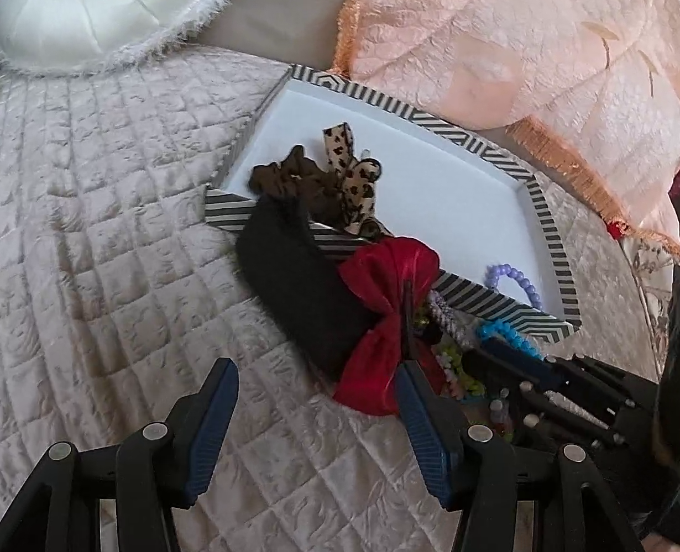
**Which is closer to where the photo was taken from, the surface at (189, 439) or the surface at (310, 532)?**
the surface at (189, 439)

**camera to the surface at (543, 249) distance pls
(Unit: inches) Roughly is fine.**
approximately 13 inches

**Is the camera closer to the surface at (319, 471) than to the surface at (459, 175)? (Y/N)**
Y

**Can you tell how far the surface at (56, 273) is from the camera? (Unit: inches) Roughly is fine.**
approximately 6 inches

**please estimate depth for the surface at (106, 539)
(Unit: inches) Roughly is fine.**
approximately 4 inches

